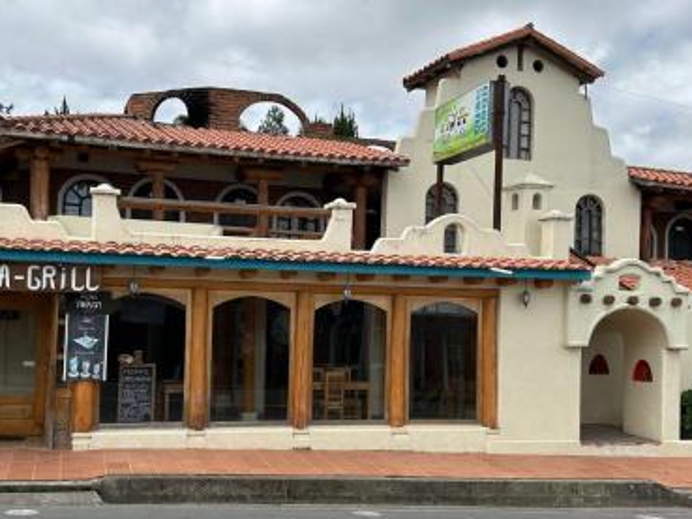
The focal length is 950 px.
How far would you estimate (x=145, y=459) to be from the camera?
43.1 feet

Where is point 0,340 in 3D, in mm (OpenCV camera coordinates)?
(-5449, 1269, 14719)

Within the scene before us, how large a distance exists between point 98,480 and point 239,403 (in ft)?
11.8

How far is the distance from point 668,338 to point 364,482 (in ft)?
24.1

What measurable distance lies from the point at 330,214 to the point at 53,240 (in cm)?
450

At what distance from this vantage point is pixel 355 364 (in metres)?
15.5

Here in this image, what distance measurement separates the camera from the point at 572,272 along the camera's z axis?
52.4 ft

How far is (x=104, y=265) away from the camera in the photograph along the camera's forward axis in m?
13.7

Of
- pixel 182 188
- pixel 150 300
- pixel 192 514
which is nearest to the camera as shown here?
pixel 192 514

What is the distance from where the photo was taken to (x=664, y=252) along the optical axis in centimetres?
2306

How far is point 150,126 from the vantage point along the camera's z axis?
1886cm

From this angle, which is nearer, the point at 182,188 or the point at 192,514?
the point at 192,514

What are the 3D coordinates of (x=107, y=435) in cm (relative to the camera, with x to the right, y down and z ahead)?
(-355, 263, 1393)

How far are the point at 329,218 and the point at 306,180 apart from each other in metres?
3.52

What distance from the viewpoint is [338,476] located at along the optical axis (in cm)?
1245

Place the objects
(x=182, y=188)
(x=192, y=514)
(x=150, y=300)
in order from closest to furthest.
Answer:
(x=192, y=514), (x=150, y=300), (x=182, y=188)

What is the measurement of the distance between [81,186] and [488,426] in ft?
28.6

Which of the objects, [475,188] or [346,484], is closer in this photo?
[346,484]

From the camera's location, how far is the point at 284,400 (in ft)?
49.4

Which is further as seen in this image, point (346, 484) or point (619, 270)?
point (619, 270)

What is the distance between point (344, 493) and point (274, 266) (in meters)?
3.83

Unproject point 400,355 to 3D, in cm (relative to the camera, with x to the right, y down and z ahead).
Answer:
(88, 156, 1554)

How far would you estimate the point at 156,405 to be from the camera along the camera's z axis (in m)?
14.5
